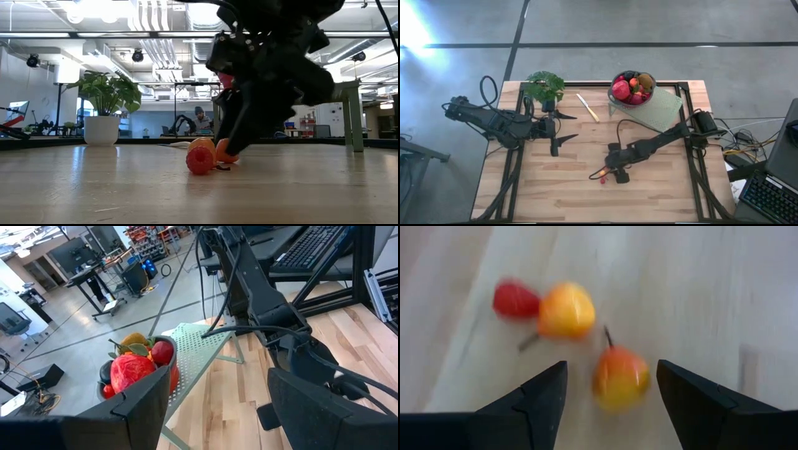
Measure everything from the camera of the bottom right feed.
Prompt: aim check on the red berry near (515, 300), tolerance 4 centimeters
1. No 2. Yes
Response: 1.

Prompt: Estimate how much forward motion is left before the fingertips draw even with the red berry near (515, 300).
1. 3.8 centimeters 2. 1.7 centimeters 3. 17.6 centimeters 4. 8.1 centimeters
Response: 2.

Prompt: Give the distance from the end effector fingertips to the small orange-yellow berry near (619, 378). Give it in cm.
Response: 1.6 centimeters

